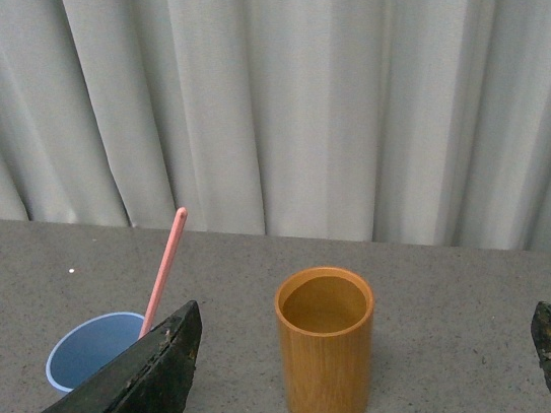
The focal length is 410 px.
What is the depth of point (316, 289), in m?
0.356
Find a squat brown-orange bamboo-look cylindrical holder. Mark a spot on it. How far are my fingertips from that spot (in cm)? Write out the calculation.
Where the fingertips would meet: pixel (357, 311), depth ≈ 10.0 cm
Squat brown-orange bamboo-look cylindrical holder: pixel (323, 349), depth ≈ 30.9 cm
Forward = object depth - fingertip depth = 30.9 - 10.0 = 20.9 cm
Right of the fingertips ≈ -1.0 cm
Down from the fingertips ≈ 7.6 cm
Total distance = sqrt(forward^2 + right^2 + down^2) = sqrt(20.9^2 + (-1.0)^2 + 7.6^2) = 22.3 cm
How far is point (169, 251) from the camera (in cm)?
21.1
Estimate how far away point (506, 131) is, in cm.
54.5
